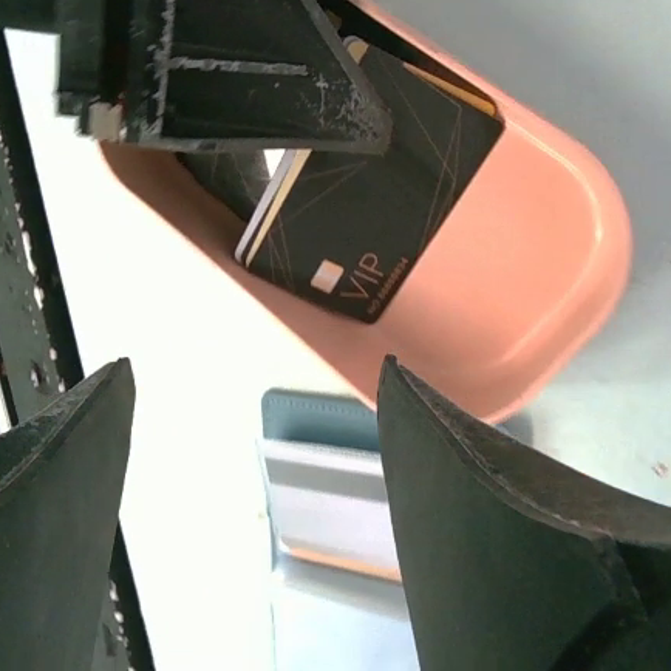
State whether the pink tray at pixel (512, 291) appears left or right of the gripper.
right
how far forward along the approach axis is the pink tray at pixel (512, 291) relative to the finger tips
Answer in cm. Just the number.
6.4
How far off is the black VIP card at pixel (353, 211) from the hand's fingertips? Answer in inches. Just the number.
4.0
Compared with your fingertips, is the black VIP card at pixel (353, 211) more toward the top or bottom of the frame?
top
